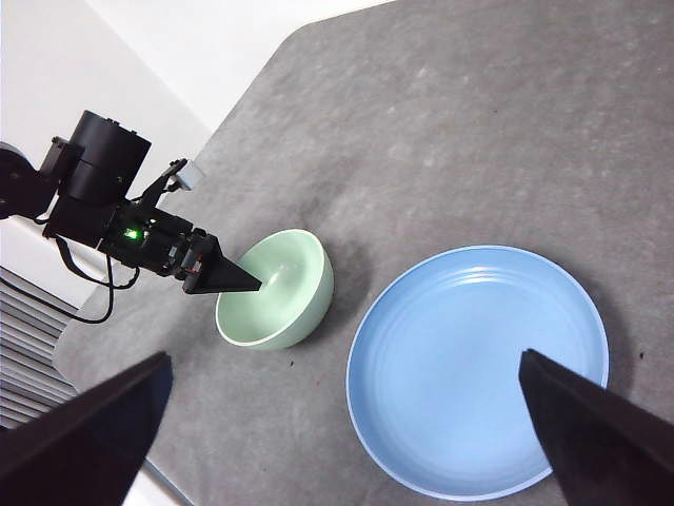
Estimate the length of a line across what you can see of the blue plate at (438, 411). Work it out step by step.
True size: about 19.6 cm
Edges: (400, 482), (544, 258)
Size in the image = sqrt((544 - 400)^2 + (482 - 258)^2) = 266 px
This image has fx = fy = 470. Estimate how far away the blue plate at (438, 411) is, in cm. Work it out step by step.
Depth = focal length * true size / size in the image = 470 * 19.6 / 266 = 34.6 cm
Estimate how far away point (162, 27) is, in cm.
111.9
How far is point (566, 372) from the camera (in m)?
0.105
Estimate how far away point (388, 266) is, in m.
0.482
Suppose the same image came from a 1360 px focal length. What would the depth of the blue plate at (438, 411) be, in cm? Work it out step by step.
Depth = focal length * true size / size in the image = 1360 * 19.6 / 266 = 100.2 cm
